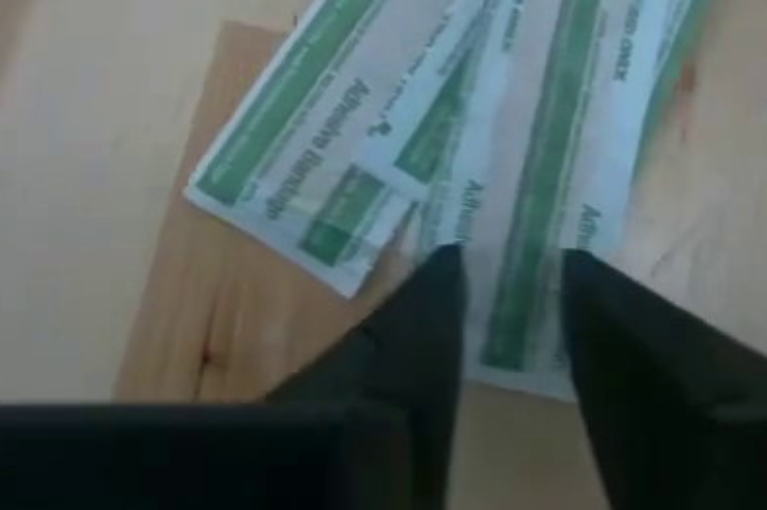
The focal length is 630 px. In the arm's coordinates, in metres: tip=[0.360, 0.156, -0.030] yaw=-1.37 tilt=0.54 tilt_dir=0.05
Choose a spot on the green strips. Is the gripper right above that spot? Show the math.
Green strips: pixel (490, 123)
Going straight down, the gripper lands at: (515, 271)
Offset right in the picture ≈ -0.007 m
Offset up in the picture ≈ 0.021 m
Picture right, in the arm's axes = (cos(yaw), sin(yaw)) = (cos(-1.37), sin(-1.37)) = (0.199, -0.980)
Picture up, in the arm's axes = (-sin(yaw), cos(yaw)) = (0.980, 0.199)
Move = offset right · picture right + offset up · picture up = -0.007 · (0.199, -0.980) + 0.021 · (0.980, 0.199) = (0.019, 0.011) m
Goal = tip + move = (0.360, 0.156) + (0.019, 0.011) = (0.379, 0.167) m
Length of the move = √(0.019² + 0.011²) = 0.022 m
Lined up (within 0.02 m)? 0.022 ≥ 0.02, so no
